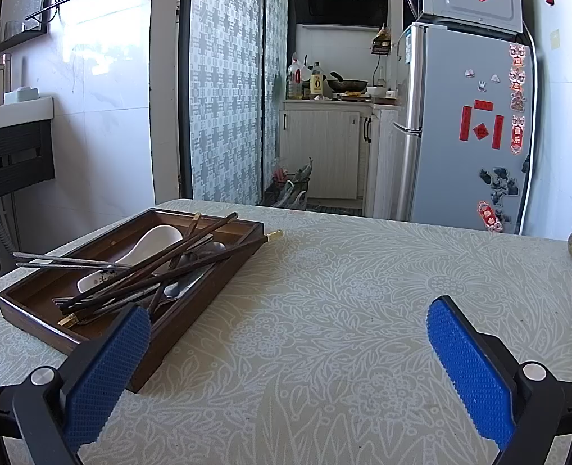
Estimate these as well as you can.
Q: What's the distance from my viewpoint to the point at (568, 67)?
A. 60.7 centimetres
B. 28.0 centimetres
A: A.
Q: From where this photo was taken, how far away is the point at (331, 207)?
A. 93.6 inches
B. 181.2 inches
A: A.
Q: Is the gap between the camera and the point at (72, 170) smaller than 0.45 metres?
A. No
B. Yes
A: A.
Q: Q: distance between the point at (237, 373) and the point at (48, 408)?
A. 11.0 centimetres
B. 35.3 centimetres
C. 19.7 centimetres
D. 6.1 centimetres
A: C.
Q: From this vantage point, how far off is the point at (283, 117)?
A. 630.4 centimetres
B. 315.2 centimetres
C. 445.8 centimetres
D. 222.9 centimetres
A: D.
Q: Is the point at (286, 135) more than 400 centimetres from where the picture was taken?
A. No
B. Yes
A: A.
